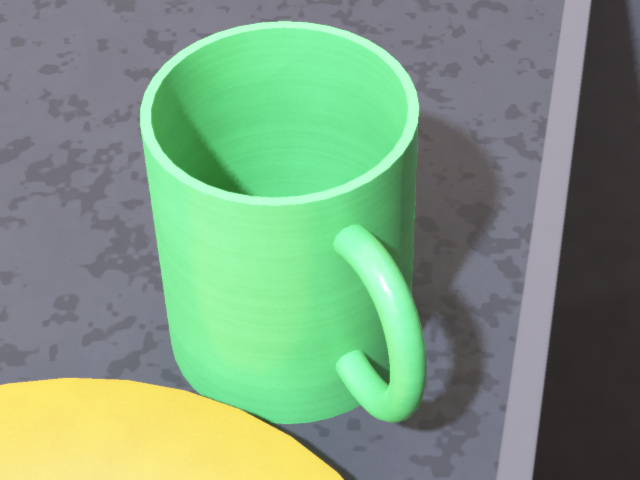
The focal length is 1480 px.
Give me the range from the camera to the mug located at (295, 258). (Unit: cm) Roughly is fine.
40

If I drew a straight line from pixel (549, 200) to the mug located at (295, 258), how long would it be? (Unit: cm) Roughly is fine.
20

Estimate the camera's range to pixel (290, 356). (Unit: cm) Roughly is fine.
43

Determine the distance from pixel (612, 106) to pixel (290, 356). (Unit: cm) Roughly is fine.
16

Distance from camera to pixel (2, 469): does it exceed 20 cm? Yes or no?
Yes

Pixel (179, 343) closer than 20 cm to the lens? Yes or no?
No

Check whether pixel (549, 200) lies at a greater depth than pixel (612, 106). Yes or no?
No

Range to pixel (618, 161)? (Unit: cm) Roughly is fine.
31

